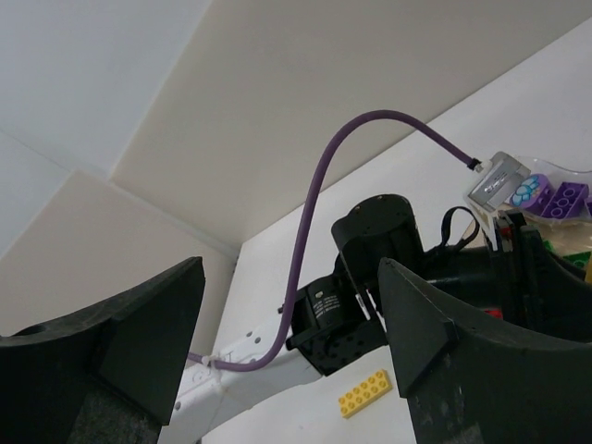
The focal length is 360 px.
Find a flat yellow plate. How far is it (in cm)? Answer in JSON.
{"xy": [370, 393], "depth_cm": 55.3}
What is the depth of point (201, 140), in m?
0.956
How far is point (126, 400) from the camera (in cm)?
8.7
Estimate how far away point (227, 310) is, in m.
1.067
